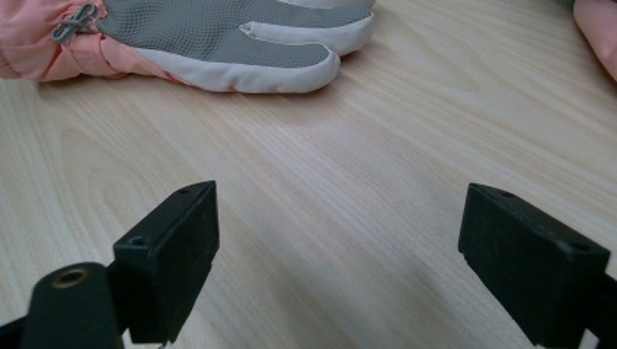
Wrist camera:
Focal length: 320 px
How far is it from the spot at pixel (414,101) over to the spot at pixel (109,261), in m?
About 0.160 m.
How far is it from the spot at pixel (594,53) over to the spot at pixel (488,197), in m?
About 0.150 m.
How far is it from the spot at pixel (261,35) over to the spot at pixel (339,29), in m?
About 0.044 m.
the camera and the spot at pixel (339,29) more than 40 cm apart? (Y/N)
N.
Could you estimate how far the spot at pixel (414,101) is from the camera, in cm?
About 16.2 cm.
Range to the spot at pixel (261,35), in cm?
About 17.5 cm.
